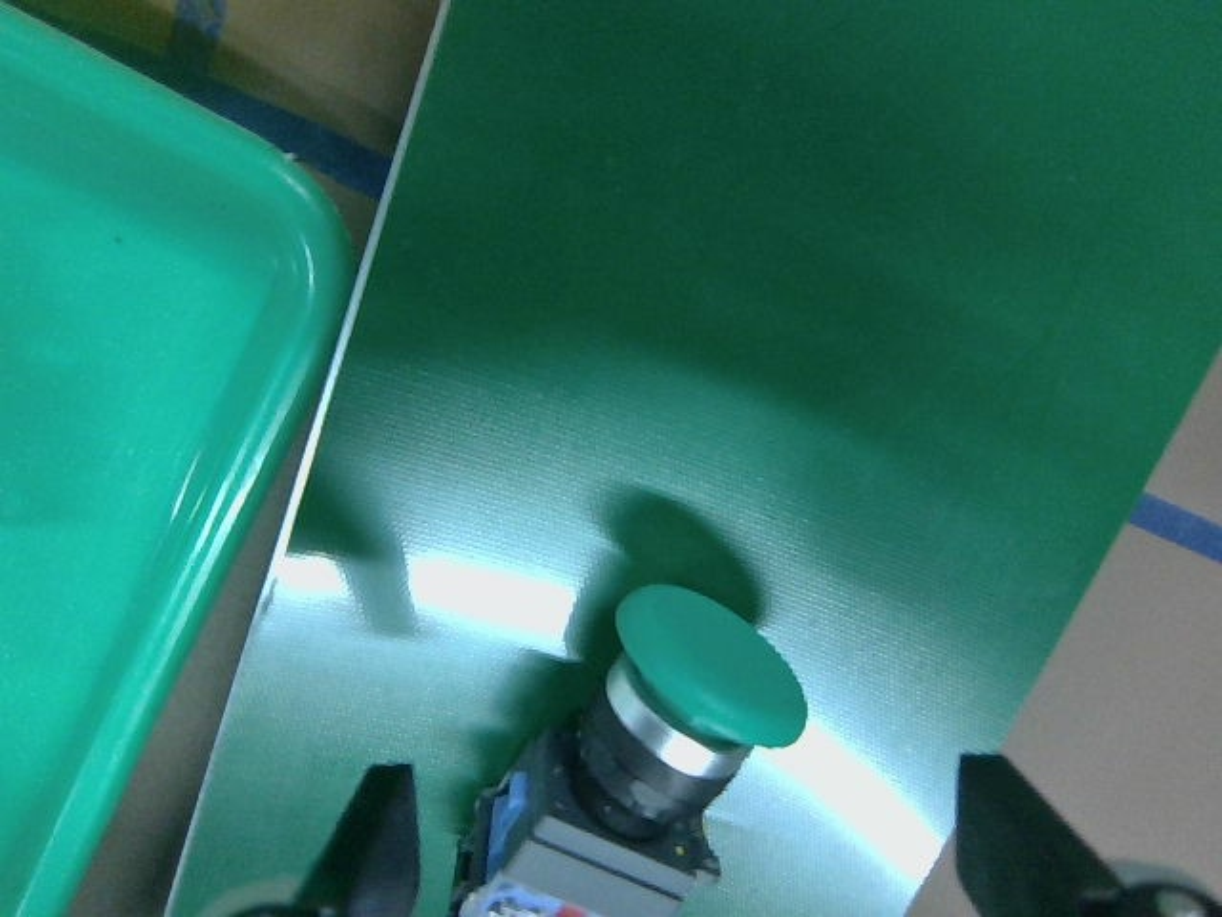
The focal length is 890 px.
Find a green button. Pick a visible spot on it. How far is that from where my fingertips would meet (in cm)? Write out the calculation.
Where the fingertips would meet: pixel (680, 778), depth ~ 16.0 cm
Green button: pixel (715, 677), depth ~ 14.8 cm
Ahead = object depth - fingertip depth = 14.8 - 16.0 = -1.2 cm
Right of the fingertips ~ 0.5 cm
Down from the fingertips ~ -2.1 cm
Distance = sqrt(ahead**2 + right**2 + down**2) = sqrt((-1.2)**2 + 0.5**2 + (-2.1)**2) = 2.5 cm
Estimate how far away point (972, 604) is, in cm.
17.3
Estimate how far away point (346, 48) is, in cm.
20.2
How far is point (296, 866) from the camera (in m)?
0.181
